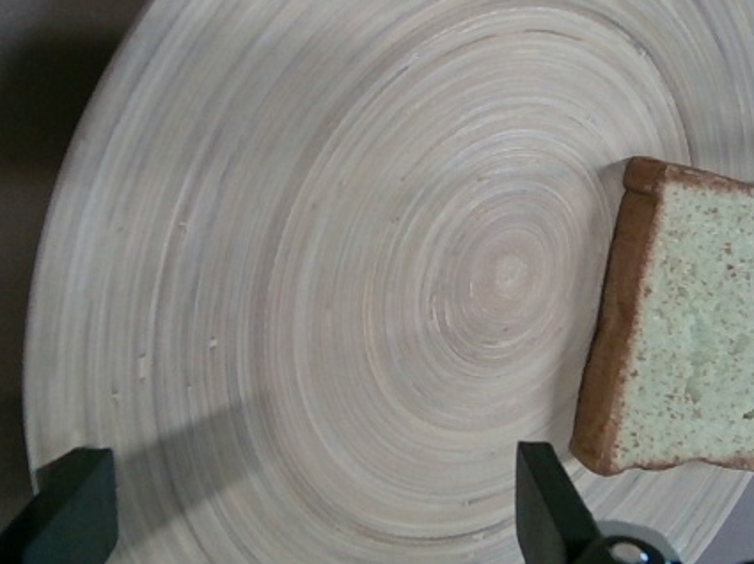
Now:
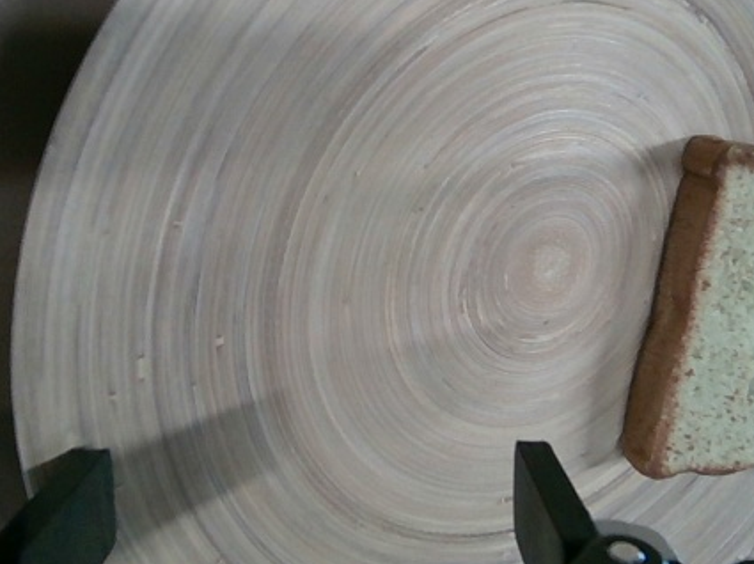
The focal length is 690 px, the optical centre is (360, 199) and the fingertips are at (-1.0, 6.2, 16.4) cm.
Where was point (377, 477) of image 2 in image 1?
[353, 478]
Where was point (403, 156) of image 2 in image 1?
[383, 168]
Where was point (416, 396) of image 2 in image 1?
[388, 400]
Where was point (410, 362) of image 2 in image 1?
[384, 367]
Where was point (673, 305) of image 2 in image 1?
[618, 312]
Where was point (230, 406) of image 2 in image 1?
[220, 407]
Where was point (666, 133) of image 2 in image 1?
[610, 153]
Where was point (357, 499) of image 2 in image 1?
[333, 502]
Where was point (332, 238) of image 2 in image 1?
[318, 244]
